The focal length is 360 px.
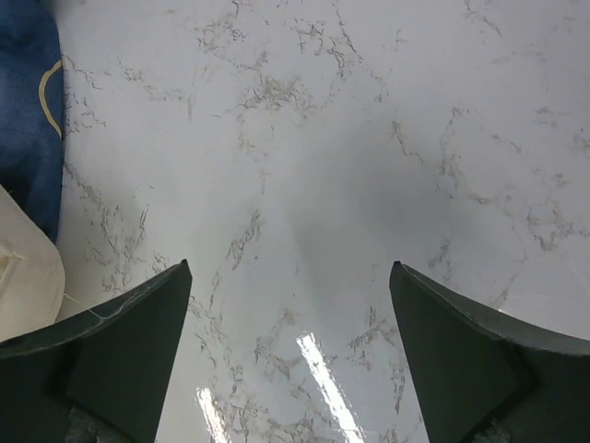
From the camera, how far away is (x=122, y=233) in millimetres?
269

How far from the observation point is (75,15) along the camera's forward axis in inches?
12.73

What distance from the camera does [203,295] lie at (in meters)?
0.236

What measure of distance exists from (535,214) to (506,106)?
0.184 ft

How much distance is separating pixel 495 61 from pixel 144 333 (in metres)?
0.204

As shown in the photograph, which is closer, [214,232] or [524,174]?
[524,174]

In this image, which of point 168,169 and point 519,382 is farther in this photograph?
point 168,169

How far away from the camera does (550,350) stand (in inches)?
2.49

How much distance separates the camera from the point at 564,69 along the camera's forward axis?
0.566 ft

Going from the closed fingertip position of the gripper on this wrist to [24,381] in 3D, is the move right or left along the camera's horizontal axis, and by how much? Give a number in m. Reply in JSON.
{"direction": "left", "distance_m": 0.043}

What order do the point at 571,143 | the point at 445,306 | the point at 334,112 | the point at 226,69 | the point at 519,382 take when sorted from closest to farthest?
the point at 519,382, the point at 445,306, the point at 571,143, the point at 334,112, the point at 226,69

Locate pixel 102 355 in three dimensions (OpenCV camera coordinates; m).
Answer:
(-0.044, 0.031, 0.083)

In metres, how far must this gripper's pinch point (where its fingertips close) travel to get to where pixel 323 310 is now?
0.065

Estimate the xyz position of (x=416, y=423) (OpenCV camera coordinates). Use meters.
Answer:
(0.062, 0.101, 0.179)

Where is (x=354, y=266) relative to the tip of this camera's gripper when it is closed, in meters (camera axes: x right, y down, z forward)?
(0.036, 0.004, 0.051)

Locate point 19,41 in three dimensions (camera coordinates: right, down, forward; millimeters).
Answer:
(-227, -150, 297)

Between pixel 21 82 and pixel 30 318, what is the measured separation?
0.196 metres

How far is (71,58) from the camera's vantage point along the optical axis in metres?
0.318

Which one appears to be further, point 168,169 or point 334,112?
point 168,169

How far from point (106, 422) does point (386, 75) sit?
0.204m

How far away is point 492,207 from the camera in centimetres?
17.8

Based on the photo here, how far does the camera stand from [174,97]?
26.6 cm

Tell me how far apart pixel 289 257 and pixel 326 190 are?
4.5 cm

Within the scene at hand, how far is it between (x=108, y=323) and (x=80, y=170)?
256 mm

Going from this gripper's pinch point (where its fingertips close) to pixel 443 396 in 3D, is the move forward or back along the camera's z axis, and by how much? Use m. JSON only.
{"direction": "back", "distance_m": 0.050}

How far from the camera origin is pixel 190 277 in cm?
15.3

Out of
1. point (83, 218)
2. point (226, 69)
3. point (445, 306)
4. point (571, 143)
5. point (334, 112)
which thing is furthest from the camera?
point (83, 218)
